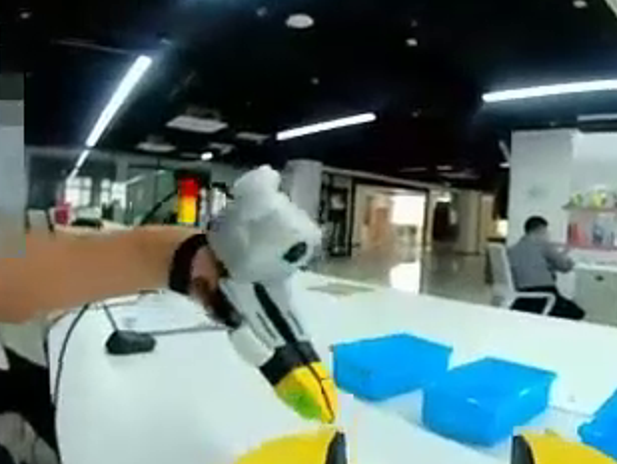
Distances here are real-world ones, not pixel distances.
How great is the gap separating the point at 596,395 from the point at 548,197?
420.1cm

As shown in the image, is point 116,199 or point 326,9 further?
point 116,199

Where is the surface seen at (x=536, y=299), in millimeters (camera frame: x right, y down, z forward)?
(1531, 467, 2550)

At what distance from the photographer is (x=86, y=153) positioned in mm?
5707

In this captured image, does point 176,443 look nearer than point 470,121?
Yes

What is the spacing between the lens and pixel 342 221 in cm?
497.5

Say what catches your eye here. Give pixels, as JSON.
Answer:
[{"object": "bins", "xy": [488, 395]}]

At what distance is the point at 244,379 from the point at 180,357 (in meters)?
0.160

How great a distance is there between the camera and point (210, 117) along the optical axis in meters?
5.654

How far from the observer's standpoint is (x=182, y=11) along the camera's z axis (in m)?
3.249

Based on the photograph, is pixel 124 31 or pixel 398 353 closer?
pixel 398 353

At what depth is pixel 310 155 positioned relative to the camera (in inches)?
206.33

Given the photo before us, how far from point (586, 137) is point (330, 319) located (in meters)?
3.900

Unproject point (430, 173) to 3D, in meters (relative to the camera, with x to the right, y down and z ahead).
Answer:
(1.399, -0.693, 4.730)

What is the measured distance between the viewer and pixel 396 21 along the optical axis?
10.031 ft

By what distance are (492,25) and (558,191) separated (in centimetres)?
213.7

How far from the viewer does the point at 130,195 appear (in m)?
5.814

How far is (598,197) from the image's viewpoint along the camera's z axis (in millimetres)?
3338
